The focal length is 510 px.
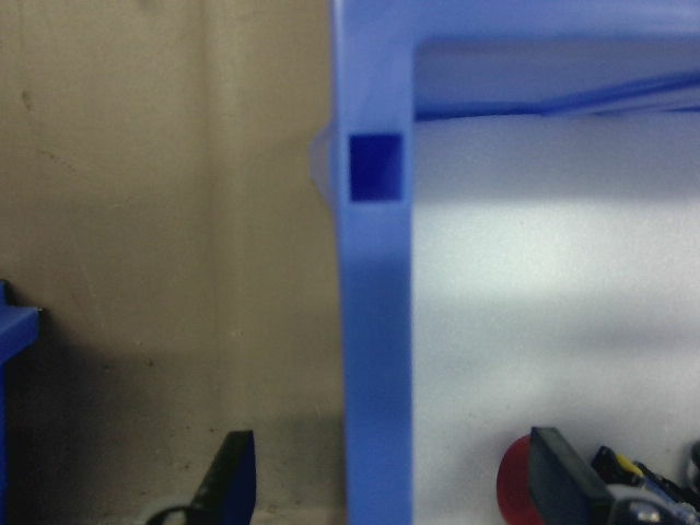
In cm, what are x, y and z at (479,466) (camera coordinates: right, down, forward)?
(5.4, 8.8, 21.8)

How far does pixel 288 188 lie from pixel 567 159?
0.364 feet

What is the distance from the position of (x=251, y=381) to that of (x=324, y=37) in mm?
145

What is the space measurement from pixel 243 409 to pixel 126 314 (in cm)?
6.4

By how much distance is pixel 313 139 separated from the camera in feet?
0.666

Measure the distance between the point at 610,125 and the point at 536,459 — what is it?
5.16 inches

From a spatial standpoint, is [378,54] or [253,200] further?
[253,200]

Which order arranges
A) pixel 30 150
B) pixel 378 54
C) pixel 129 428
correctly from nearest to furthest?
pixel 378 54 → pixel 30 150 → pixel 129 428

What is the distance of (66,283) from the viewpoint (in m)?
0.204

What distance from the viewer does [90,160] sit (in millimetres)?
196

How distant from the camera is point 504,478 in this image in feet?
0.681

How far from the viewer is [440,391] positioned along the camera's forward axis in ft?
0.689

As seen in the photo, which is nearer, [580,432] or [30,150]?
[30,150]

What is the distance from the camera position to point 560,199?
200 millimetres

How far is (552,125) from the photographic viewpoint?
0.194 meters

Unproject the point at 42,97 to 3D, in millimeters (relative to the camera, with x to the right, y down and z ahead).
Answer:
(-117, -62, 189)

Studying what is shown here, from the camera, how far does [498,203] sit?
198 mm

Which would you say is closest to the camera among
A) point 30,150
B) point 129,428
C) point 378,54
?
point 378,54

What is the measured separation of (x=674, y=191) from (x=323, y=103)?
0.480 feet

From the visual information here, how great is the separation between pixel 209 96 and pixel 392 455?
0.157 meters

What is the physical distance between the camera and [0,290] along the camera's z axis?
0.199 m

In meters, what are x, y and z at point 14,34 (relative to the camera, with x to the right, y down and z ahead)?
(-0.124, -0.083, 0.184)
